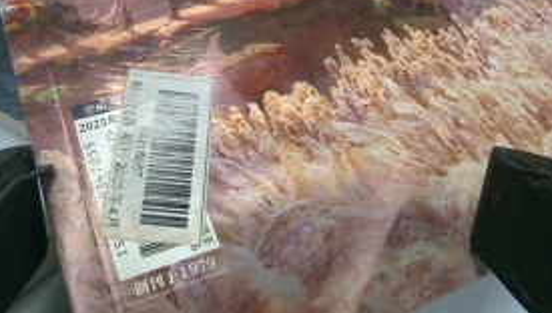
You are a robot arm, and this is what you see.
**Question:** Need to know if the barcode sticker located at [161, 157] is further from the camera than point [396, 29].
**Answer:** No

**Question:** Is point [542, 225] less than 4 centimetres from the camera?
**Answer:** No

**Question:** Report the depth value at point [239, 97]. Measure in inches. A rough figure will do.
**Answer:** 4 inches, roughly.

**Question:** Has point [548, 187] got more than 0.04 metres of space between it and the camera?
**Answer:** Yes

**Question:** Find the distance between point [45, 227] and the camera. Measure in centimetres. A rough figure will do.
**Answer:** The depth is 8 centimetres.

